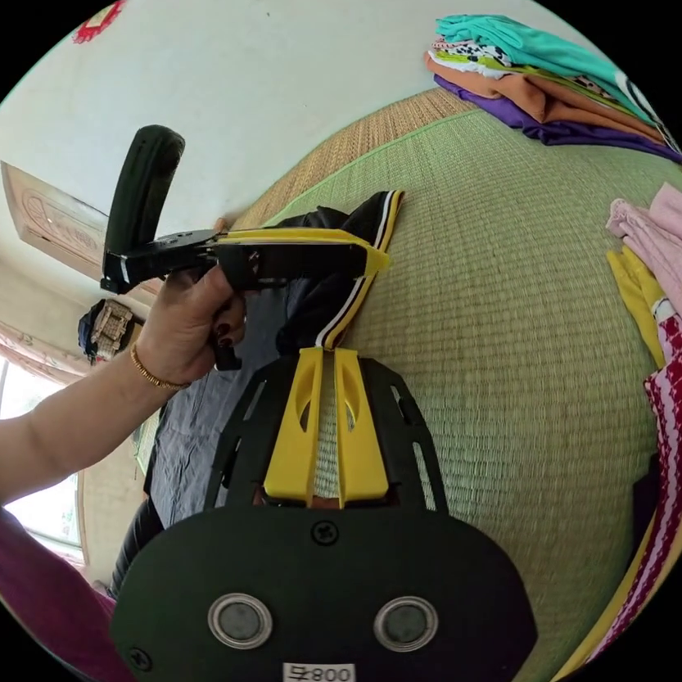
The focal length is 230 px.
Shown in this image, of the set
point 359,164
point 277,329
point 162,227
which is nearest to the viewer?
point 277,329

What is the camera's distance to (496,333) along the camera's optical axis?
0.114m

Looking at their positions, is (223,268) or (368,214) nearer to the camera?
(223,268)

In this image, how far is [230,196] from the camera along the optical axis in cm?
63.5

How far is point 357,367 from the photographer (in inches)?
4.13

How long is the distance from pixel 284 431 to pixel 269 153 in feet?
2.377

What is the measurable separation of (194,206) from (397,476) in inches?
38.80

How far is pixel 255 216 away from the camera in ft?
1.841

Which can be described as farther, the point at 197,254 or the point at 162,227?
the point at 162,227

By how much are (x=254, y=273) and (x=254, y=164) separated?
2.181ft

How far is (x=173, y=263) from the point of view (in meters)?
0.114

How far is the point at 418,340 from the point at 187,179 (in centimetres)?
88.4

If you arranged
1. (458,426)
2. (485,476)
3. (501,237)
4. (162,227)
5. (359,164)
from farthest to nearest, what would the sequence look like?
(162,227), (359,164), (501,237), (458,426), (485,476)

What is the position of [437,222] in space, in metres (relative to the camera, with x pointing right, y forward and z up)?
(0.082, 0.173, 0.101)

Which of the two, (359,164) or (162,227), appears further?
(162,227)

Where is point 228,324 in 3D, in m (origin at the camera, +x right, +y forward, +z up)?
(-0.082, 0.157, 0.013)

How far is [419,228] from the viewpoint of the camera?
0.597ft

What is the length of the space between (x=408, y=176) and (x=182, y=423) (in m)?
0.530

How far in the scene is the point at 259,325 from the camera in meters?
0.283

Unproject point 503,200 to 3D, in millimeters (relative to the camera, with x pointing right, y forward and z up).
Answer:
(129, 138, 112)

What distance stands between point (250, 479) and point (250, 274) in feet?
0.341

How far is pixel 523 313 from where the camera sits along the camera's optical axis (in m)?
0.107

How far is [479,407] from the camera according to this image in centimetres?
10.6
